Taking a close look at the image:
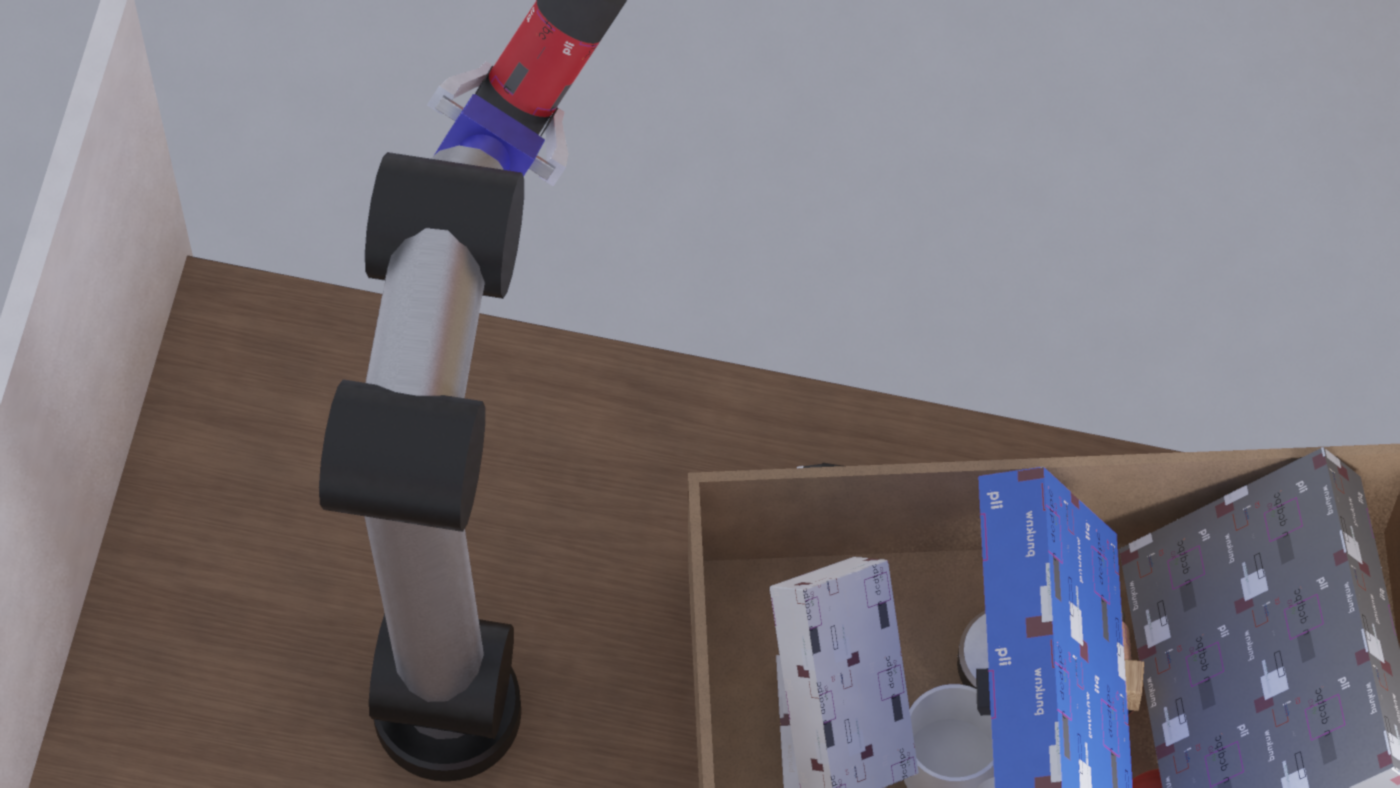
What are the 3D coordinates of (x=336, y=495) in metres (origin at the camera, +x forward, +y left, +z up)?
(3.072, 0.257, -0.072)

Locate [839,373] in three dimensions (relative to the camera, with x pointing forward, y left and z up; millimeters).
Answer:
(4555, -146, 21)

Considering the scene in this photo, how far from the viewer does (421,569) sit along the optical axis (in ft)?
10.55

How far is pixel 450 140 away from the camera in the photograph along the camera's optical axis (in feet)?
10.94

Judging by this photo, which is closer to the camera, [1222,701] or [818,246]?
[1222,701]

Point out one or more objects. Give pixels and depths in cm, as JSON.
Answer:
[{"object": "bottle", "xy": [547, 57], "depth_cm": 341.9}]

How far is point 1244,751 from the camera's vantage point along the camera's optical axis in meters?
3.44

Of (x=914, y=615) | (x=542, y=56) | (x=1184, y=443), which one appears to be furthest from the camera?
(x=1184, y=443)

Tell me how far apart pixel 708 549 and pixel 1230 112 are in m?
1.25

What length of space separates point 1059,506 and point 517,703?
0.51 meters

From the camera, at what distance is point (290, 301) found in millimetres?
3785

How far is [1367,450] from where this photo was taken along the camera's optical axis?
3.54 metres

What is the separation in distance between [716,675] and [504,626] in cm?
21.0

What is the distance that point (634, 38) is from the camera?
4.72 metres

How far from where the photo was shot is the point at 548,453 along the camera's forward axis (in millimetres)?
3725

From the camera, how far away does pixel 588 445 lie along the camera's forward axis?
372.9cm

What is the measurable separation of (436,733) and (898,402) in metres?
0.51

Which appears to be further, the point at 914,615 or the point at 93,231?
the point at 914,615
